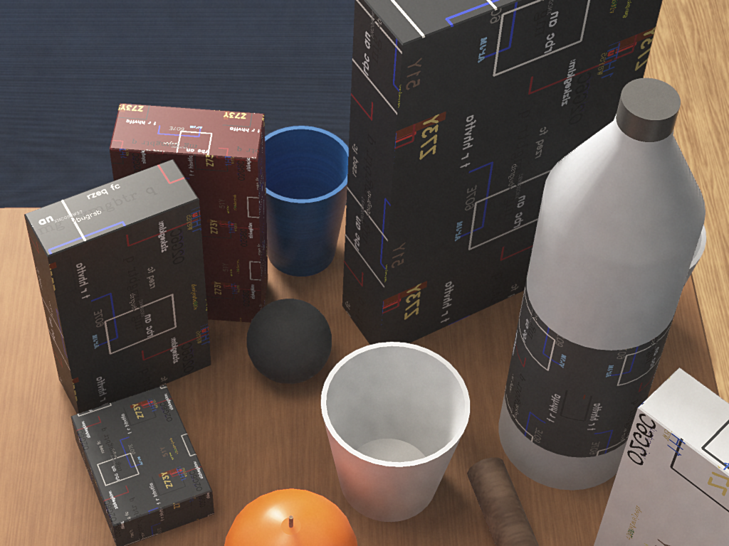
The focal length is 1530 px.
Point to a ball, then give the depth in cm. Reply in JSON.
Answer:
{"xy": [289, 341], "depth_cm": 98.6}

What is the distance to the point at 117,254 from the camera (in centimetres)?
90.0

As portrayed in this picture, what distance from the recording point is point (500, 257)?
103.2 centimetres

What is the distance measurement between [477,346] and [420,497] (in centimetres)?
14.8

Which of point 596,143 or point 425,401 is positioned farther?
point 425,401

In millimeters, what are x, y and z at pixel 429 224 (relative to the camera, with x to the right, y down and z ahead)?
(41, -31, 957)

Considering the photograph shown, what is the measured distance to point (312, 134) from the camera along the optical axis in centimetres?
105.1

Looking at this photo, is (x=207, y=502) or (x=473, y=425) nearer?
(x=207, y=502)

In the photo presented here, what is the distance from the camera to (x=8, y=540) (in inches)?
37.29

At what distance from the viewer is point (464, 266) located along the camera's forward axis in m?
1.016

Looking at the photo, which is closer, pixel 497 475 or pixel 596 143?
pixel 596 143

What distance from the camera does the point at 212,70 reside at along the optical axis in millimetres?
1452

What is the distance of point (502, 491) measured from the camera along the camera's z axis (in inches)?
37.50

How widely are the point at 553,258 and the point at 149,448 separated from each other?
294 millimetres

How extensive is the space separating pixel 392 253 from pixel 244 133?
11.9cm

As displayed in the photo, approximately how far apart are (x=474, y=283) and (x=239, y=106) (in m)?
0.521

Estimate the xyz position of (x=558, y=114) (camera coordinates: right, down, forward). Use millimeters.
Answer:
(120, -98, 945)

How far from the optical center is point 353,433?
0.979 metres

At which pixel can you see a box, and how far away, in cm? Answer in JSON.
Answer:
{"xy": [123, 285], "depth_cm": 92.3}
